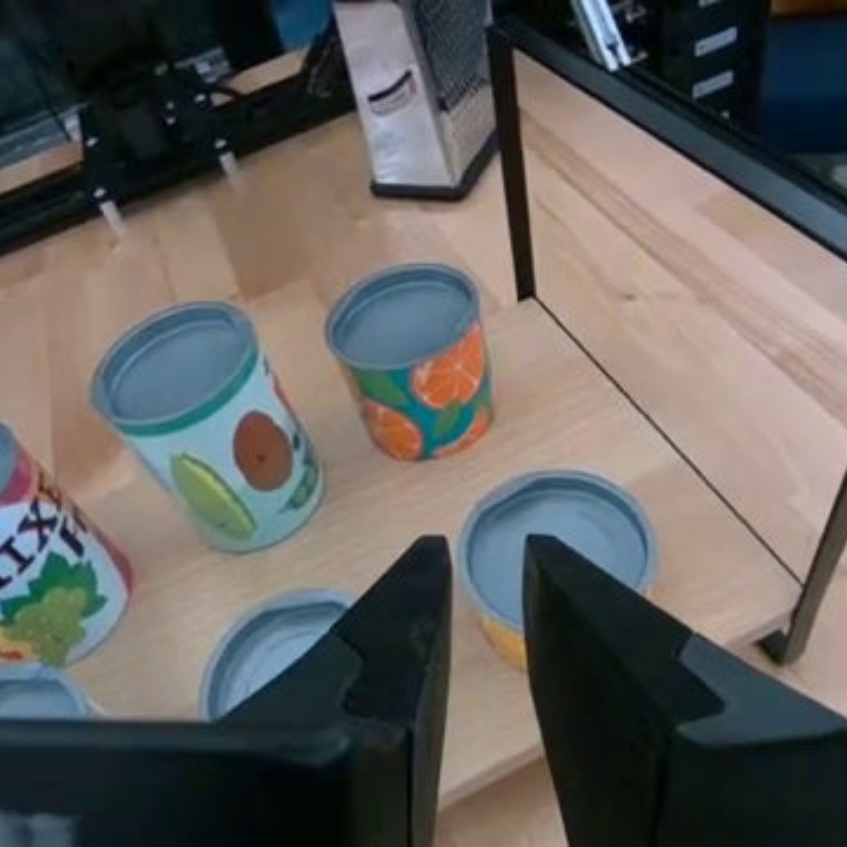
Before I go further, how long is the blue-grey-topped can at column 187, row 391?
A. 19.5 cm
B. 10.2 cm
B
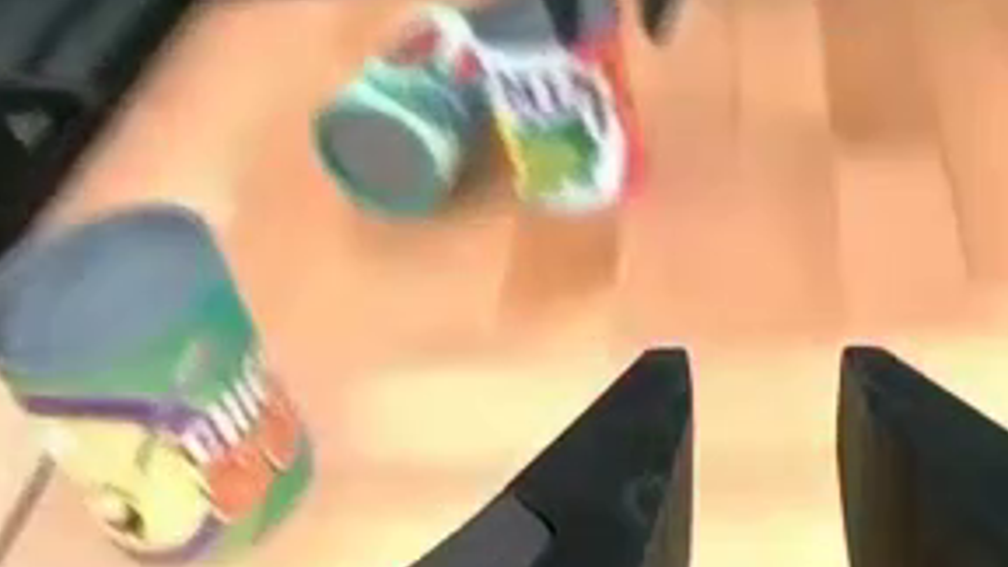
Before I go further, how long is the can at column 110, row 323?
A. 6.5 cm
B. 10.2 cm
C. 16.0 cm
B
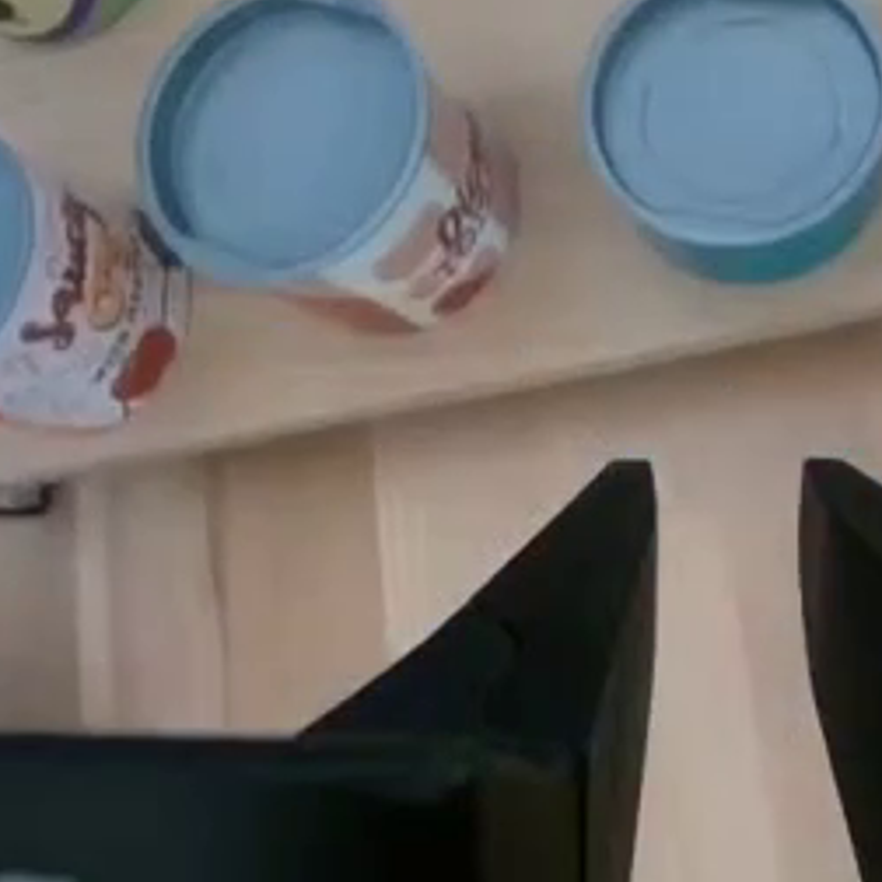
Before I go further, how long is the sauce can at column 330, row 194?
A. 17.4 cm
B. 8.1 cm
B
